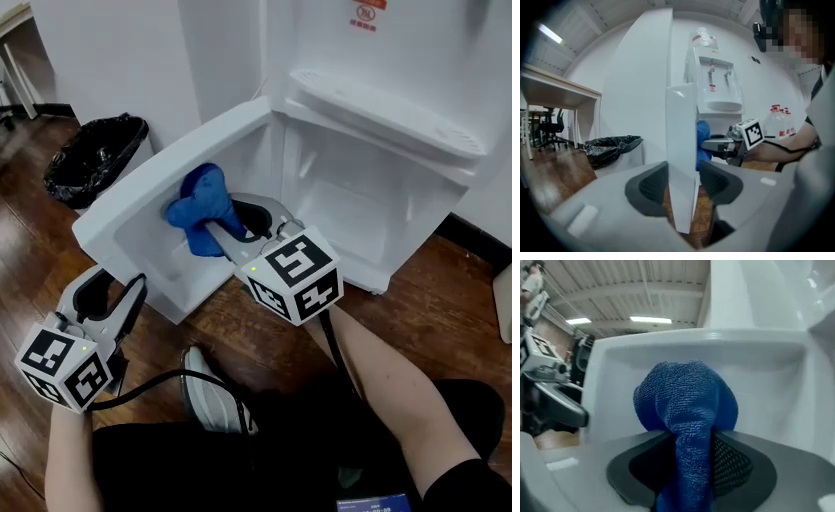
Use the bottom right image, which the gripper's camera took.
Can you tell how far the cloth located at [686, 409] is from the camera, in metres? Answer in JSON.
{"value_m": 0.089}
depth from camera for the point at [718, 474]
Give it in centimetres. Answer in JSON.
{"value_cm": 8.3}
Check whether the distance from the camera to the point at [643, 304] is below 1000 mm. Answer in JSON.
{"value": false}
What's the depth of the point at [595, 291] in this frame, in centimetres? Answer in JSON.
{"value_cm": 241.1}
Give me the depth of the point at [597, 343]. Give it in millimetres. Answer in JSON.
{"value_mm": 156}
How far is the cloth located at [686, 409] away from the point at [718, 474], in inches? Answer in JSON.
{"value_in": 2.4}
